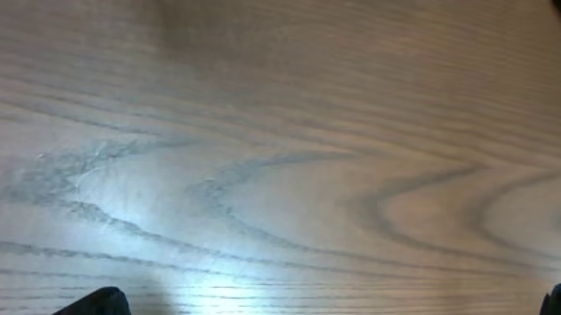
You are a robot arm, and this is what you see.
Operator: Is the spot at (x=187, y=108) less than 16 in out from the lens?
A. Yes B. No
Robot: A.
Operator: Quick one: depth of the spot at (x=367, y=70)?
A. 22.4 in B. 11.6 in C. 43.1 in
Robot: B.
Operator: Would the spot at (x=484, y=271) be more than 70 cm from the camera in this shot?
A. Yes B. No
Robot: B.
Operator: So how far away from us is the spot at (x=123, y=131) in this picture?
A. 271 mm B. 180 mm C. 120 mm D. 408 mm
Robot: A.
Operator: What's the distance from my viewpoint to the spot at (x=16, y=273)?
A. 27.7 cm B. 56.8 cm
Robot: A.
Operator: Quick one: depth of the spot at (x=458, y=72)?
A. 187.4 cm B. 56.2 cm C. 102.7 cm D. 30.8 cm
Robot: D.
